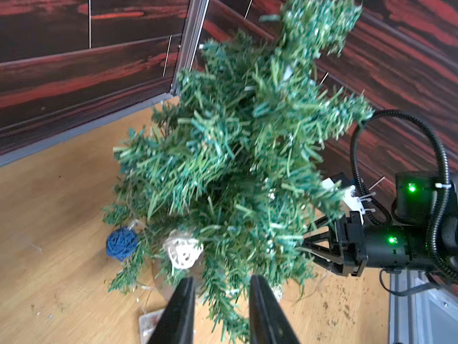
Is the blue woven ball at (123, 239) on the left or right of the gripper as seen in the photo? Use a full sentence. Compared with the jaws, the blue woven ball at (123, 239) is off to the left.
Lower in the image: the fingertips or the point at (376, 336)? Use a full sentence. In the image, the point at (376, 336) appears lower than the fingertips.
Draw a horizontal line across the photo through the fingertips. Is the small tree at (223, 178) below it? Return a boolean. False.
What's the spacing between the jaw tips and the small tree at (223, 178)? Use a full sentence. From the end effector fingertips to the small tree at (223, 178) it is 94 mm.
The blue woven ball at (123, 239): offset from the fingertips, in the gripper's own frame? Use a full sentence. In the end effector's own frame, reaching the blue woven ball at (123, 239) takes a move of 97 mm left, 91 mm down and 114 mm forward.
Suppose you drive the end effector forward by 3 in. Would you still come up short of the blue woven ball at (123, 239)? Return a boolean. True
